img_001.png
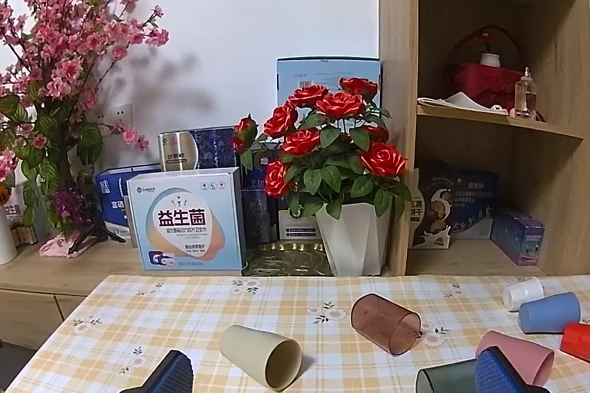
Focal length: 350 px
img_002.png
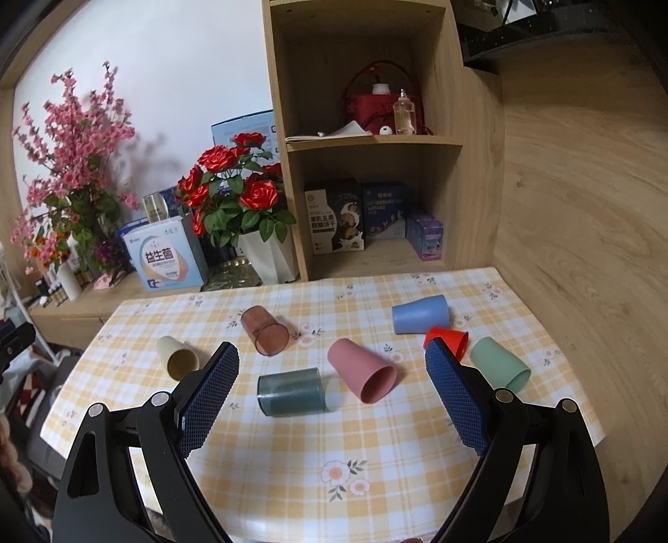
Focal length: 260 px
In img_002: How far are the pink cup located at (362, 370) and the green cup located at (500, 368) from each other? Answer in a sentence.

The green cup located at (500, 368) lies at a distance from the pink cup located at (362, 370) of about 0.217 metres.

